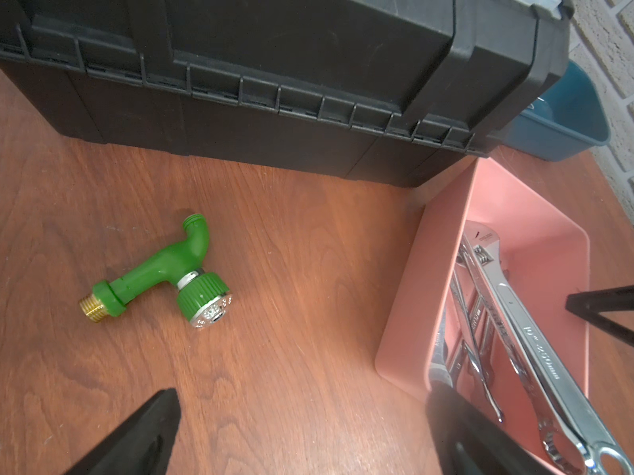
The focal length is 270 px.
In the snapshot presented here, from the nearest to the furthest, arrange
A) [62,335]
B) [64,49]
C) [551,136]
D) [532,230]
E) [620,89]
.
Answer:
[64,49] < [62,335] < [532,230] < [551,136] < [620,89]

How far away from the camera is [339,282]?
0.280 meters

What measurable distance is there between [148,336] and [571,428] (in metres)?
0.339

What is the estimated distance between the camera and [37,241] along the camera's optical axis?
205mm

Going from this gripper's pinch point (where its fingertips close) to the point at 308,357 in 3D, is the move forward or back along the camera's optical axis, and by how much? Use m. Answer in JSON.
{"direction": "forward", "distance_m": 0.152}

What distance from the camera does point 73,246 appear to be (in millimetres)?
212

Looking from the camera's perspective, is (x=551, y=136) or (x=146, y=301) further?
(x=551, y=136)

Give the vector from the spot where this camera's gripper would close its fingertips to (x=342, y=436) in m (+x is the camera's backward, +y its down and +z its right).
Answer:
(-0.141, 0.114, 0.025)

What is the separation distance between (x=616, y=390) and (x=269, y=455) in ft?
1.522

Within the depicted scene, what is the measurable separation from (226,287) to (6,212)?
0.609 ft

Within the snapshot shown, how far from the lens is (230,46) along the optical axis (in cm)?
16.5

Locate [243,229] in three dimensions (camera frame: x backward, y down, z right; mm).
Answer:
(-262, -7, -74)

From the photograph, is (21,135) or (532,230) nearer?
(21,135)

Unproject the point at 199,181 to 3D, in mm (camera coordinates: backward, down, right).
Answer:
(-262, -52, -118)

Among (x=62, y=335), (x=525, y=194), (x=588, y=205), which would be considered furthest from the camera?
(x=588, y=205)

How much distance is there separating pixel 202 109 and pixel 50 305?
0.183 metres

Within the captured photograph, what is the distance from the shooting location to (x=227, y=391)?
0.218 meters

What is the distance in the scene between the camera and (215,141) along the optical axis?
0.799 ft

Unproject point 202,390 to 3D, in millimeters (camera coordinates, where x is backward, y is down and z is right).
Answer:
(-212, 117, -93)

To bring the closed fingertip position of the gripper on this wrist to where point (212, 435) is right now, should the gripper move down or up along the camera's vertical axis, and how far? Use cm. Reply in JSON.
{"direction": "down", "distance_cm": 9.5}

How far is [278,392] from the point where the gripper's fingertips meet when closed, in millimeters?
158

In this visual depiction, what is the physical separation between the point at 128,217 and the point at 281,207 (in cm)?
14.0

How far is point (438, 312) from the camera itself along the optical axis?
0.668ft

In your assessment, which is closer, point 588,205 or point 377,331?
point 377,331

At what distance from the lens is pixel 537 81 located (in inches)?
7.95

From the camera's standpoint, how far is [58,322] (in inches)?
7.67

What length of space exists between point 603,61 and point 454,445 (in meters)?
0.774
